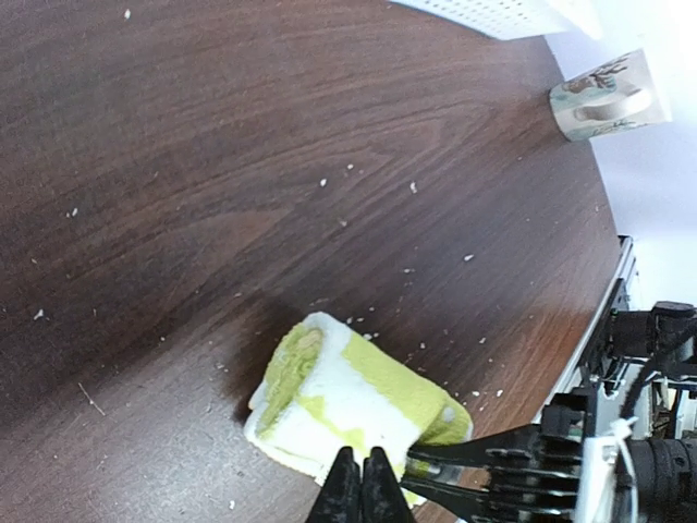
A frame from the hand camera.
Prompt: How far should I advance the hand so its fingertips are level with the cloth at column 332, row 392 in meters?
Response: 0.05 m.

Prompt: In this wrist-cam shot, is the cloth right of the fingers? Reply YES or NO.
Response: NO.

